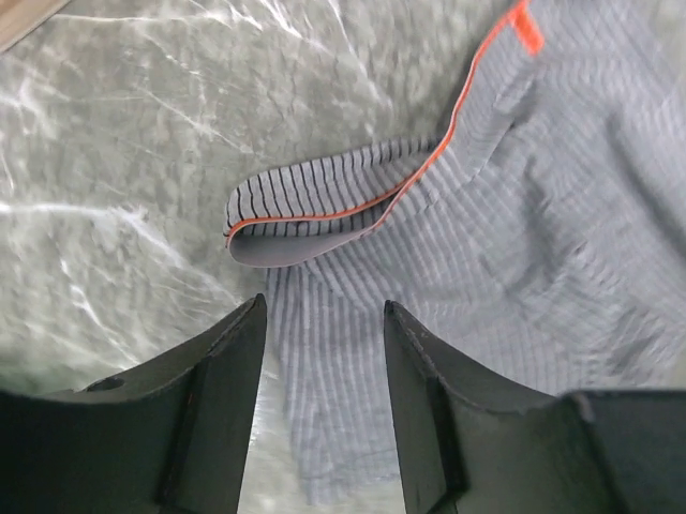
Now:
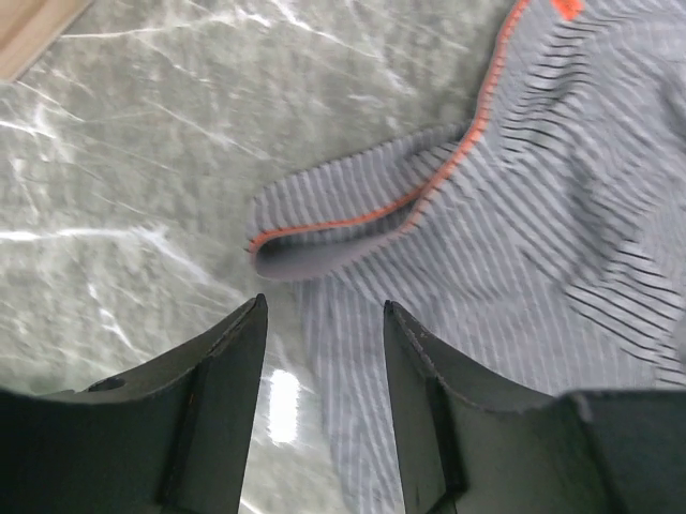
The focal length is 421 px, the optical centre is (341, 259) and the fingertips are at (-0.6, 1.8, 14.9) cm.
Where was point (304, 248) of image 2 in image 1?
[279, 239]
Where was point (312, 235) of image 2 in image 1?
[288, 226]
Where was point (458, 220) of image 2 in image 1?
[424, 223]
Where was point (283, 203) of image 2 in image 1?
[262, 196]
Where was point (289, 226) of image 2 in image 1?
[266, 217]
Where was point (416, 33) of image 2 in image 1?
[398, 51]
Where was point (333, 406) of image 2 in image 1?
[296, 393]
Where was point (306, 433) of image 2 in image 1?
[267, 418]
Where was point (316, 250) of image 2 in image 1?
[290, 241]
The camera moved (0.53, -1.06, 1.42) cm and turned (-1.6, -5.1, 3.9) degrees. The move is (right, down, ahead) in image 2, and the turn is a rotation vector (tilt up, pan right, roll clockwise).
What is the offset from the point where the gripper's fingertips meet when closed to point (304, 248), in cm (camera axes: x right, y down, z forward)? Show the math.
Match in image 1: (279, 239)
Lens distortion: small
With the camera's turn undone = (279, 239) rotated by (1.6, 5.1, -3.9) degrees = (315, 230)
Disparity in y = 230 - 248 = -18 px
Pixels from centre = 230 - 259 = -29 px
Depth = (focal length * move down - pixels from centre * move ahead) / disparity = (421 * (-1.06) - (-29) * 1.42) / (-18) = (-446.26 - (-41.18)) / (-18) = -405.08 / (-18) = 22.5 cm
Right of the camera = (x - centre x) * depth / focal length = (304 - 341) * 22.5 / 421 = -2.0 cm
Down from the camera = (y - centre y) * depth / focal length = (248 - 259) * 22.5 / 421 = -0.6 cm
From the fingertips = (right, down, depth) - fingertips = (-2.0, -0.6, 22.5) - (-0.6, 1.8, 14.9) = (-1.4, -2.4, 7.6) cm
Between the fingers? no
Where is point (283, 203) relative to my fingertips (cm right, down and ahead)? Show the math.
Match in image 1: (262, 196)
Lens distortion: small, but there's too little parallax to triangulate reliably
Depth by eye: about 22.8 cm
Right of the camera = (x - centre x) * depth / focal length = (283 - 341) * 22.8 / 421 = -3.1 cm
Down from the camera = (y - centre y) * depth / focal length = (203 - 259) * 22.8 / 421 = -3.0 cm
From the fingertips = (right, down, depth) - fingertips = (-3.1, -3.0, 22.8) - (-0.6, 1.8, 14.9) = (-2.5, -4.8, 7.9) cm
Between the fingers? no
